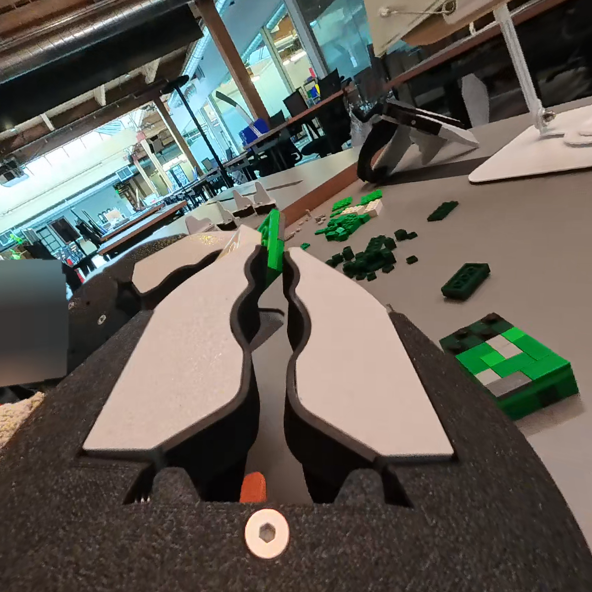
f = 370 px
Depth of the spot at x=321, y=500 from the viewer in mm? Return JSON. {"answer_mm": 176}
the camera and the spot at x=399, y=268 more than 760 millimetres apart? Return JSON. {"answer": false}
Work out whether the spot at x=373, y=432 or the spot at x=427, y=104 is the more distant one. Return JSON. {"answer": "spot at x=427, y=104"}
